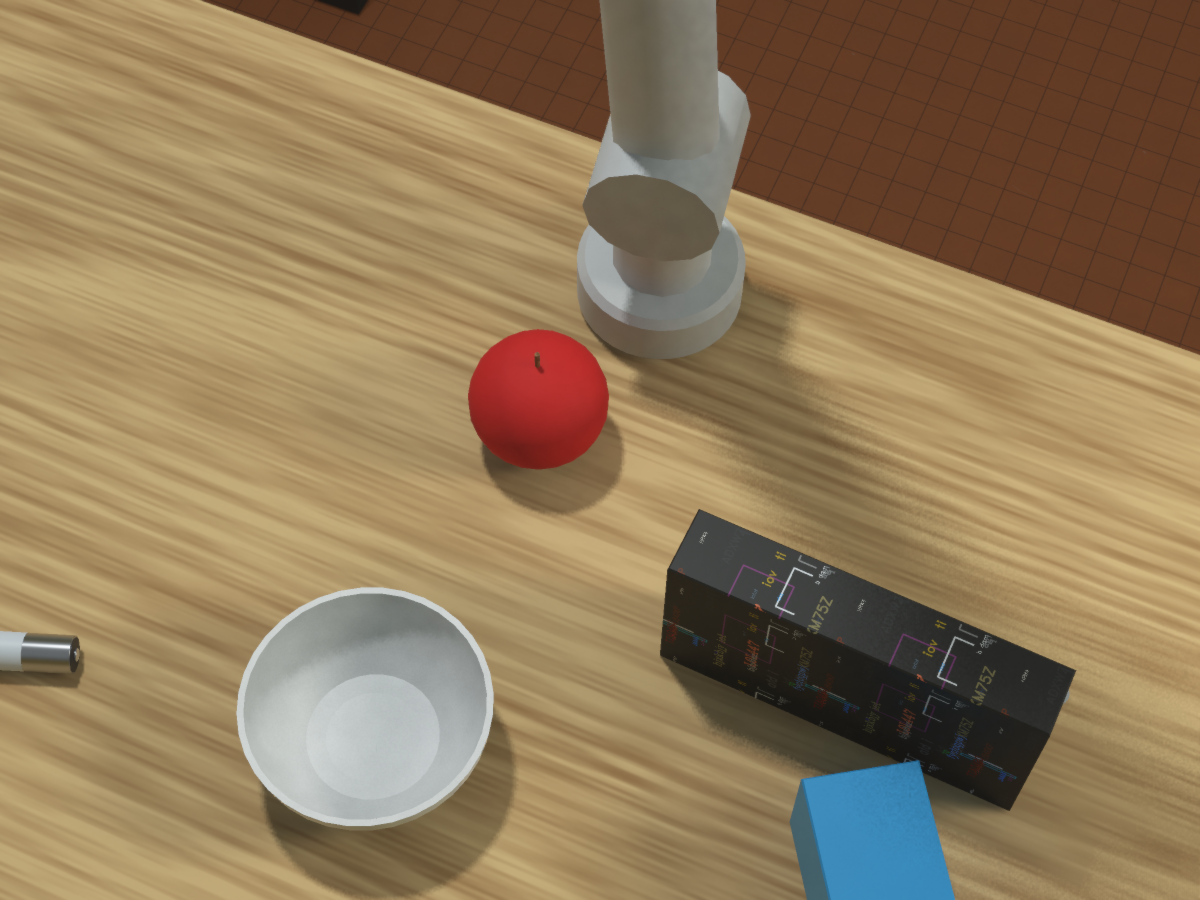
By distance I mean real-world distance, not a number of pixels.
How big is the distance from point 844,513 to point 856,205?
126.1cm

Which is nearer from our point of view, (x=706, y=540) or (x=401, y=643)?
(x=706, y=540)

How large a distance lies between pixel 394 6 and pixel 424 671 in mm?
1537

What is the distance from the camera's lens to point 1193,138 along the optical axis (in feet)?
7.53

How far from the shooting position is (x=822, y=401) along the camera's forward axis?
1.06m

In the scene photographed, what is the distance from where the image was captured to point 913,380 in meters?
1.07

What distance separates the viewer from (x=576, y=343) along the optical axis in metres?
1.01

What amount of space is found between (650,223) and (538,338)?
0.08m

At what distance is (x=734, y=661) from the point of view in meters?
0.96

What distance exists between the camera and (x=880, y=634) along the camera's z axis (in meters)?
0.89

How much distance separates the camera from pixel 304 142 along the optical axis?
3.737ft

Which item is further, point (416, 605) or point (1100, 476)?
point (1100, 476)

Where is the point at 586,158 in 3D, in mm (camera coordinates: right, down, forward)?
(-7, -159, 1136)

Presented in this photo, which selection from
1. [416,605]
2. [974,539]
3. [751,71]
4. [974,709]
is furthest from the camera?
[751,71]

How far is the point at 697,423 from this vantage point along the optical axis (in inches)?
41.52

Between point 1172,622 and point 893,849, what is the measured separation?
0.689ft

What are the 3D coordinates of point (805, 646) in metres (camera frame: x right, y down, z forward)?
(0.090, 0.086, 0.909)
